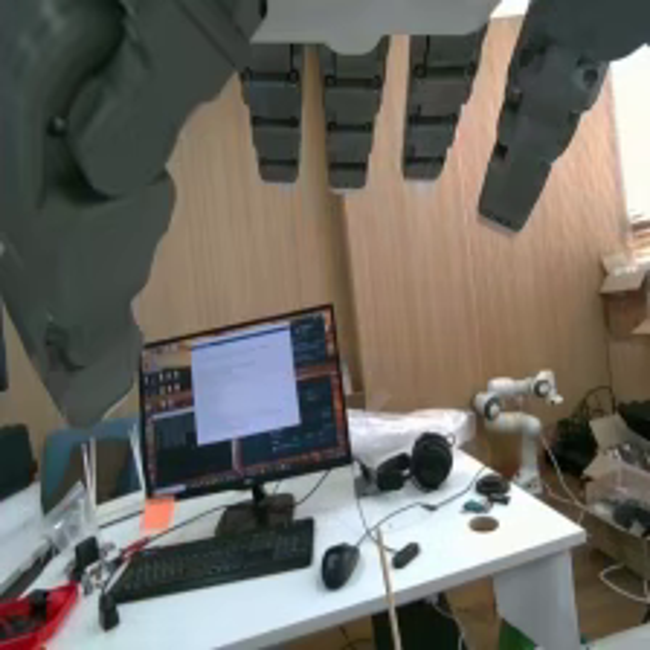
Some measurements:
Quick one: depth of the monitor?
1: 1.031 m
2: 0.305 m
3: 0.561 m
Answer: 1: 1.031 m
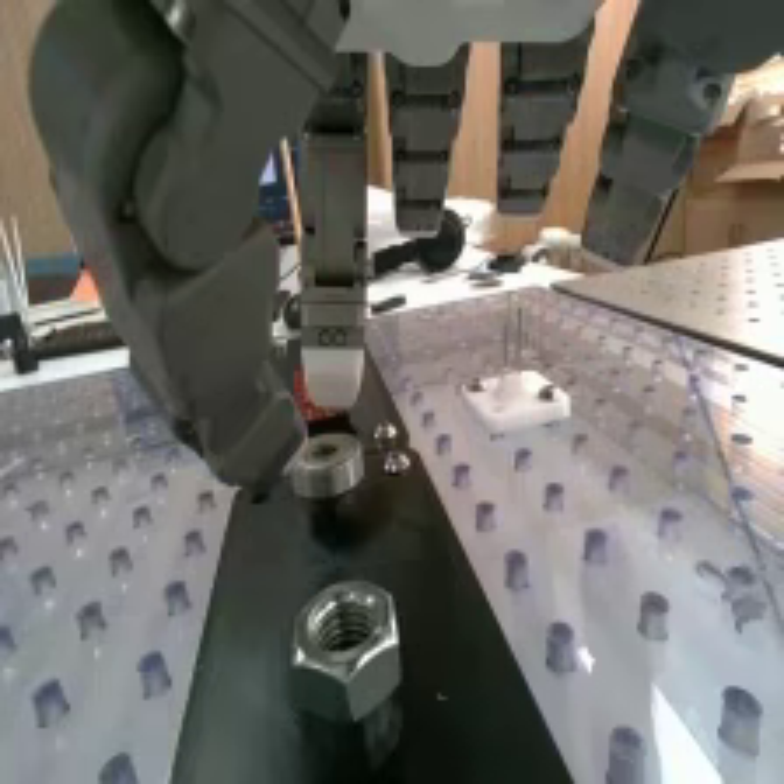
Quick one: depth of the big silver nut at x=334, y=666?
1: 0.079 m
2: 0.171 m
3: 0.054 m
4: 0.116 m
Answer: 1: 0.079 m
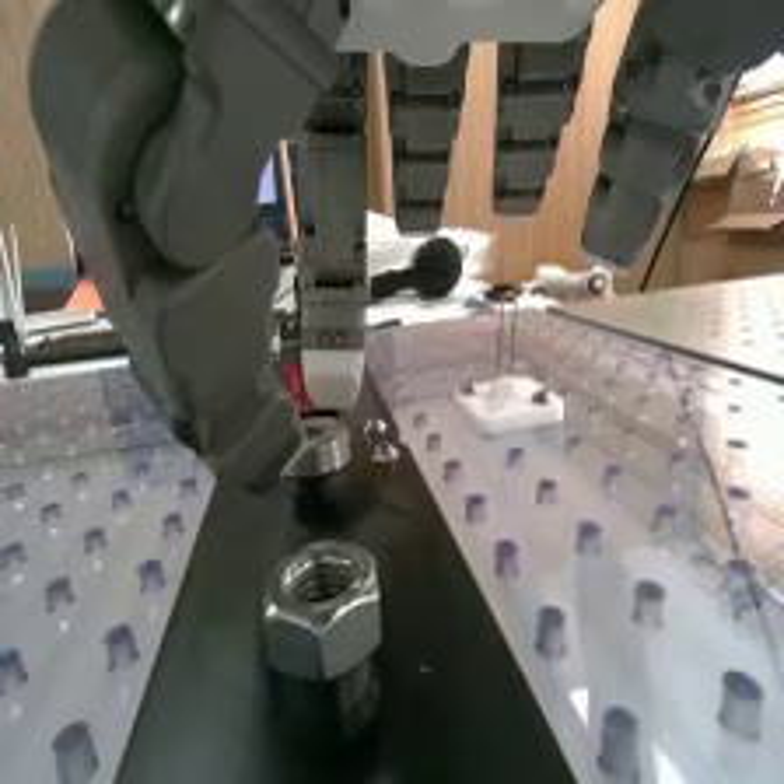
Quick one: depth of the big silver nut at x=323, y=607?
1: 0.075 m
2: 0.108 m
3: 0.157 m
4: 0.052 m
Answer: 1: 0.075 m
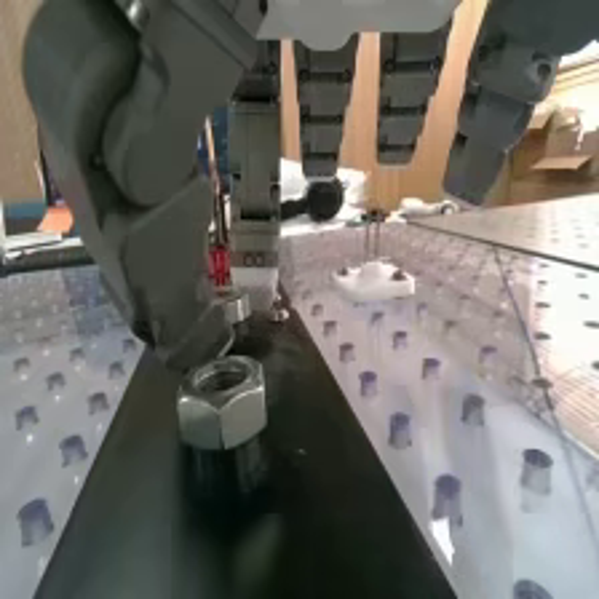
Quick one: depth of the big silver nut at x=220, y=405?
1: 0.074 m
2: 0.183 m
3: 0.116 m
Answer: 1: 0.074 m
